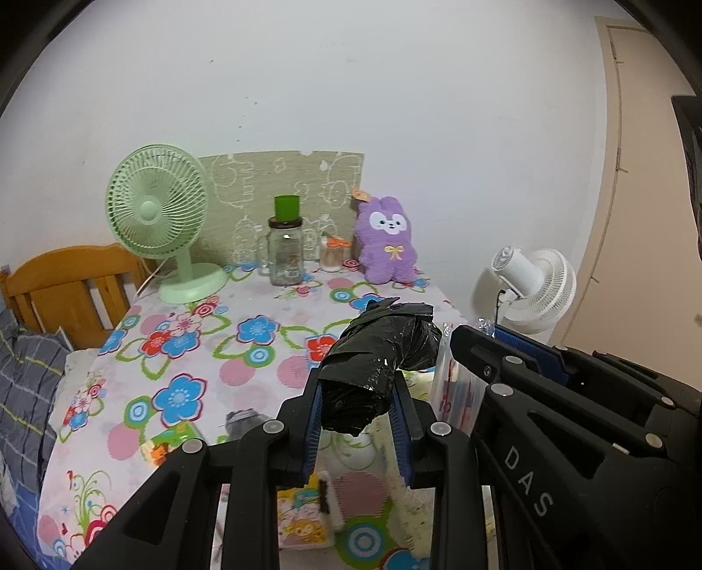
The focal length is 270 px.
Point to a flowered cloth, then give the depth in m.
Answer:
(197, 351), 0.373 m

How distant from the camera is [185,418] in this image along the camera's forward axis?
0.882 ft

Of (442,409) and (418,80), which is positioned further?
(418,80)

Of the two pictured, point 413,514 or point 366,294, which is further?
point 366,294

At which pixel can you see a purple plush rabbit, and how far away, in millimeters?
(385, 239), 588 millimeters

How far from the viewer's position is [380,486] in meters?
0.231

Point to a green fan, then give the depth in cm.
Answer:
(162,219), 35.5 cm

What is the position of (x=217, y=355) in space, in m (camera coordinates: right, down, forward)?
(-0.208, 0.074, 0.373)

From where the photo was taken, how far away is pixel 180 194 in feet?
1.155

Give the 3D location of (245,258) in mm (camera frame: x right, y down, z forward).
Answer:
(-281, -126, 658)

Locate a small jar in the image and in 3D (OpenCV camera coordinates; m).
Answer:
[332, 254], at (-0.050, -0.121, 0.619)

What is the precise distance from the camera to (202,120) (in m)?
0.444

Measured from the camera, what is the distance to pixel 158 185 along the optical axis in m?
0.322

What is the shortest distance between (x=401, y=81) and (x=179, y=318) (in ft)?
2.427

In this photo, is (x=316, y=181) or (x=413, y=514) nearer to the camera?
(x=413, y=514)

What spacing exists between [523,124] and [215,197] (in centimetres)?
93.1

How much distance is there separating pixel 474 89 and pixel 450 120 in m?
0.143

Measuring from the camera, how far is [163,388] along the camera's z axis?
299 millimetres

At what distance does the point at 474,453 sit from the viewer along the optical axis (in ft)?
0.199

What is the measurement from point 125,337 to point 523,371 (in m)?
0.569

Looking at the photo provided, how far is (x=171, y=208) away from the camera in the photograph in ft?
1.161
